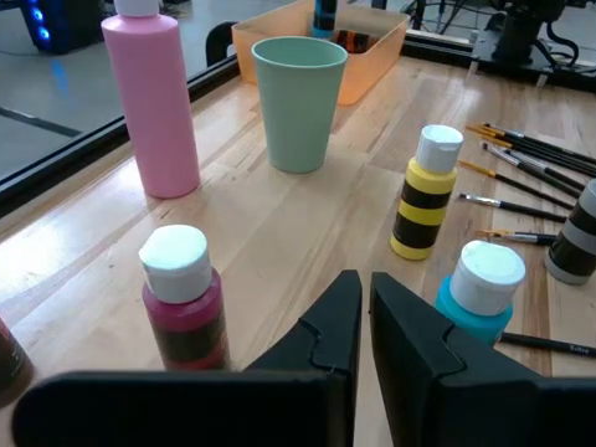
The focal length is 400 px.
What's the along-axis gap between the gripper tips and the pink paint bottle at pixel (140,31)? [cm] 19.5
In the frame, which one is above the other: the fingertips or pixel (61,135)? pixel (61,135)
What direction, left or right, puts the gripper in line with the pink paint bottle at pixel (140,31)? left
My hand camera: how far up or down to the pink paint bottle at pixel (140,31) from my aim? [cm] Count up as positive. 8.7
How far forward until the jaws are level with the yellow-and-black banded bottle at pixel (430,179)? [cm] 16.8
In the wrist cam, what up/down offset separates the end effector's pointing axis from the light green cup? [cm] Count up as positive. 2.7
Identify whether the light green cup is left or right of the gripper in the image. left
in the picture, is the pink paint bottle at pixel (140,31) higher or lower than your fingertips higher
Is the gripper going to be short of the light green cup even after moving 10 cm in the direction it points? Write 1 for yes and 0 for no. 1
